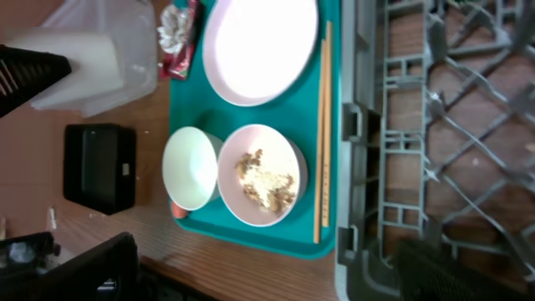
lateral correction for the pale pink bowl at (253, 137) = left
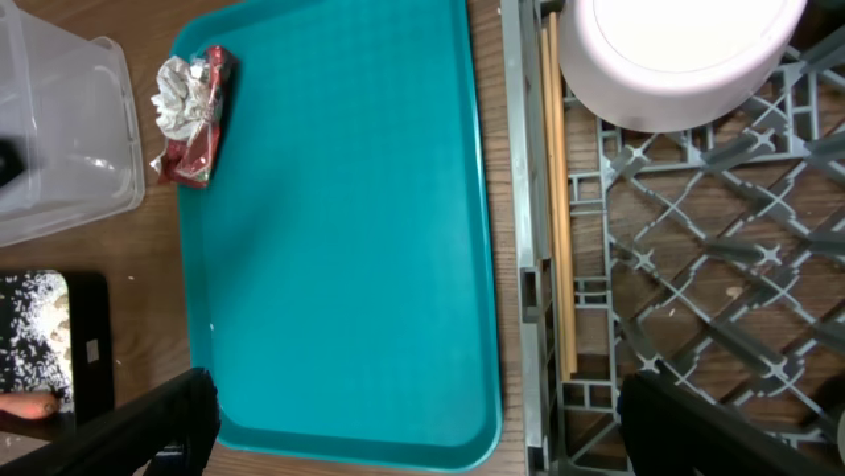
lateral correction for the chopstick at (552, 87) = right
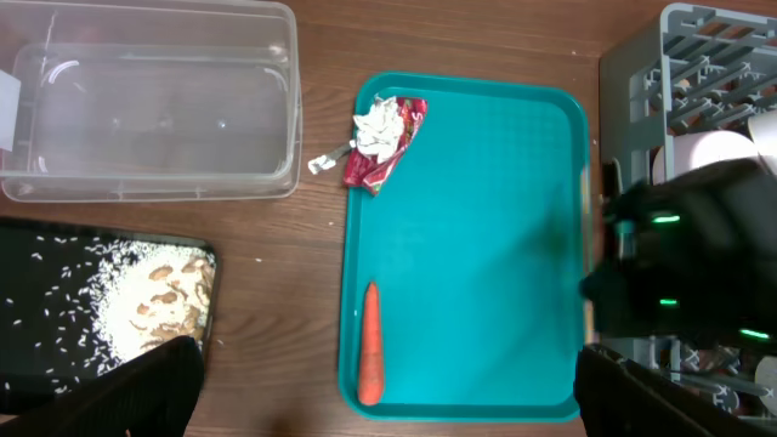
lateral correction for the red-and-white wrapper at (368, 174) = left
